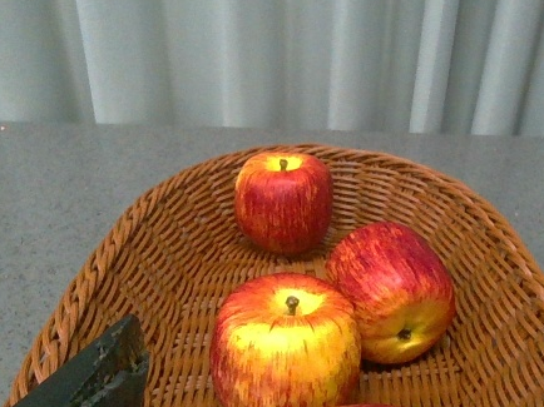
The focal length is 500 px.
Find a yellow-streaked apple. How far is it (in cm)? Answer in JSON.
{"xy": [285, 351], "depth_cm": 20.6}
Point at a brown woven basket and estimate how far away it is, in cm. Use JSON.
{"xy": [149, 247], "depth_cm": 30.9}
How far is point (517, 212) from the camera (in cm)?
45.5
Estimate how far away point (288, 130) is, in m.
0.641
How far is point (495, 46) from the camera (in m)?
0.585
